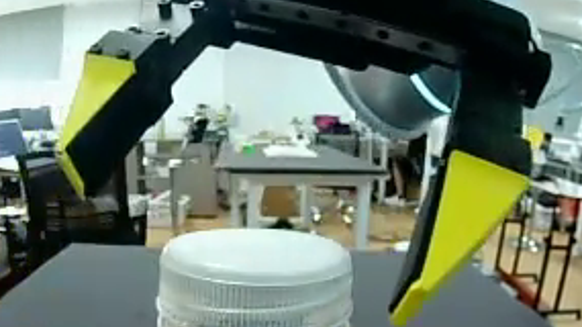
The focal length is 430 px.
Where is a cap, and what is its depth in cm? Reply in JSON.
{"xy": [256, 303], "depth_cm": 8.1}
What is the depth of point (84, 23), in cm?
371.6
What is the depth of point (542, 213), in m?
3.150
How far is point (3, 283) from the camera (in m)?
2.191
